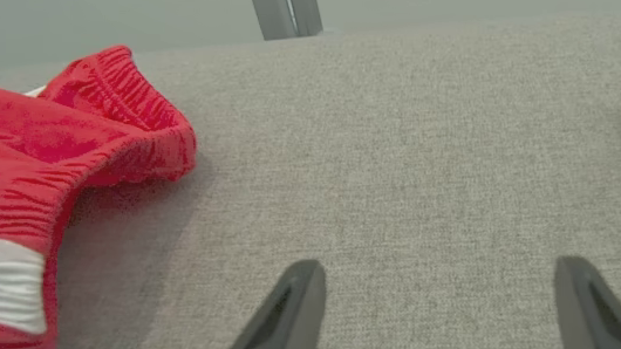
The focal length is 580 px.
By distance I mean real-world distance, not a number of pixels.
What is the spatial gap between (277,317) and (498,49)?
0.265 metres

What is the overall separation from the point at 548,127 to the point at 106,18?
0.620 metres

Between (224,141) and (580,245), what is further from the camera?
(224,141)

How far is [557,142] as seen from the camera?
22.7 centimetres

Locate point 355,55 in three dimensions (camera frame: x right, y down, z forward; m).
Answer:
(0.027, -0.068, 0.342)

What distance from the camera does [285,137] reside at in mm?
268

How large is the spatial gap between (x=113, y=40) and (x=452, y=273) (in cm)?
66.1

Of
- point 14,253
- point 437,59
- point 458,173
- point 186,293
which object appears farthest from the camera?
point 437,59

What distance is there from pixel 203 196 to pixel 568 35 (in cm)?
22.3

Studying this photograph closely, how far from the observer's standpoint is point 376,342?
16.7 cm

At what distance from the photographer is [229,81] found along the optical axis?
33.7cm

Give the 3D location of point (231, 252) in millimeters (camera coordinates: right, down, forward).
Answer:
(-27, 28, 211)

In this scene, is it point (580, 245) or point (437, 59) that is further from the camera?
point (437, 59)

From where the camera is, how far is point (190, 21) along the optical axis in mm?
722

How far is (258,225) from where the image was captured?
0.220 metres

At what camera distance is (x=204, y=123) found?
0.965 ft

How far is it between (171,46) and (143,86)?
1.628 ft

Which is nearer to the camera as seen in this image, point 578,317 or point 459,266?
point 578,317

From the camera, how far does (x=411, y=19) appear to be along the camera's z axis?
2.244 ft

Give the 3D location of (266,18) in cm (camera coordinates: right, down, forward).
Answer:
(-4.8, -18.1, 71.1)

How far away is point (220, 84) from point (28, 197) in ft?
0.541

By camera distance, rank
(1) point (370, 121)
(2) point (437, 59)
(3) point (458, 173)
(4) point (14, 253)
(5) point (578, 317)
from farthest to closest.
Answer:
1. (2) point (437, 59)
2. (1) point (370, 121)
3. (3) point (458, 173)
4. (4) point (14, 253)
5. (5) point (578, 317)

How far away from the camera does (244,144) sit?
269 mm
